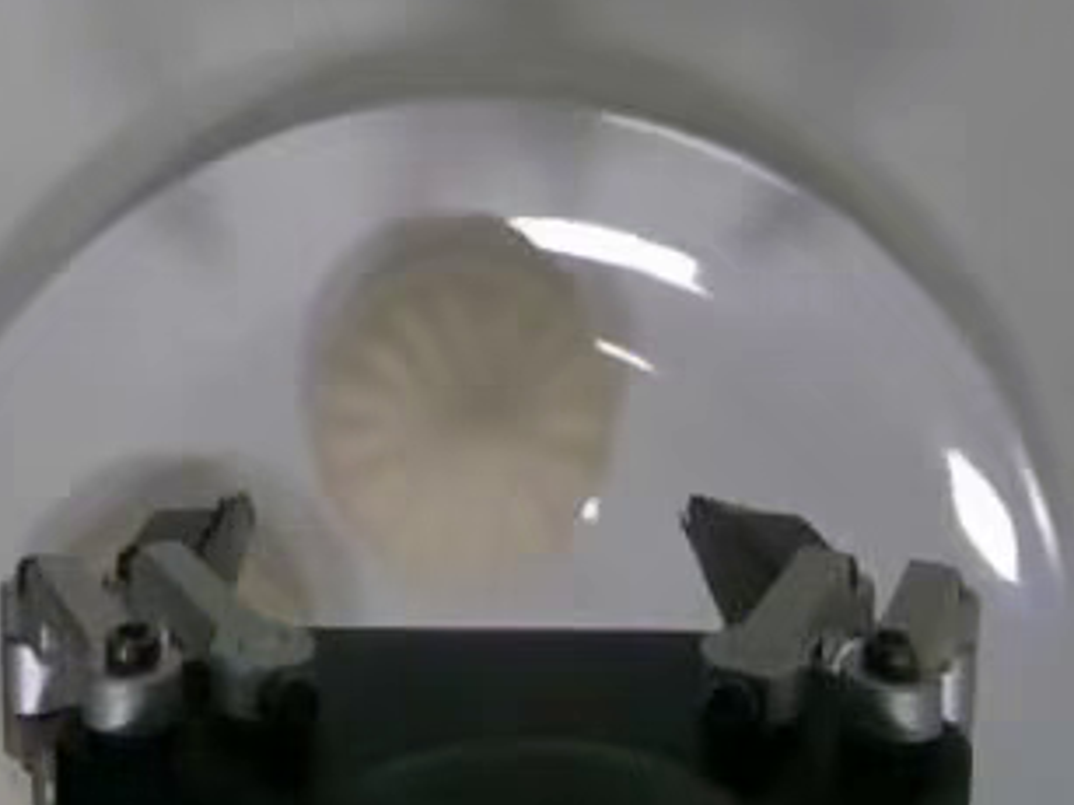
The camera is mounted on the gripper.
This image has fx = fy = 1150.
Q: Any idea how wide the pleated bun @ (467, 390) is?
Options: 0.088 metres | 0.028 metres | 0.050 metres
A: 0.088 metres
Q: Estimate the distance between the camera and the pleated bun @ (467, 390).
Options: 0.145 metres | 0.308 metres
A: 0.308 metres
